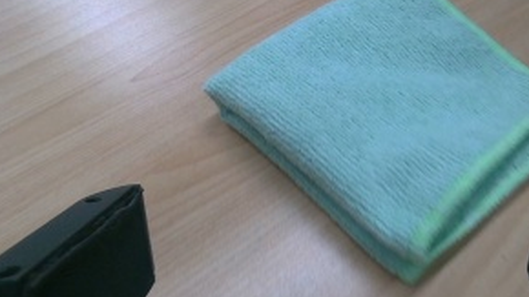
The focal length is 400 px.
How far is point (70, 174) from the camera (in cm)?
17.2
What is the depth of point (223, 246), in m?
0.158
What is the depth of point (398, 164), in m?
0.149
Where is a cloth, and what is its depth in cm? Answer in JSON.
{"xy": [394, 124], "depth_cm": 16.0}
